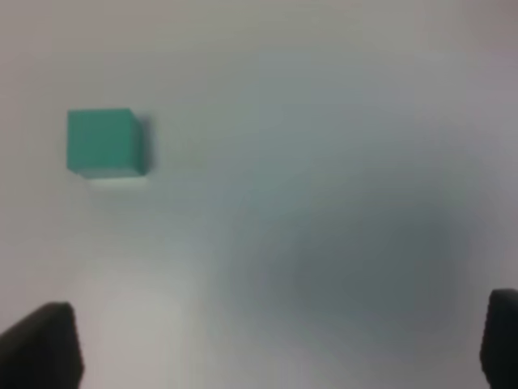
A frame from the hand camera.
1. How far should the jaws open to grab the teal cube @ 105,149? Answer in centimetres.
5.4 centimetres
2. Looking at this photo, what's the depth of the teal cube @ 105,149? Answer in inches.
13.3 inches
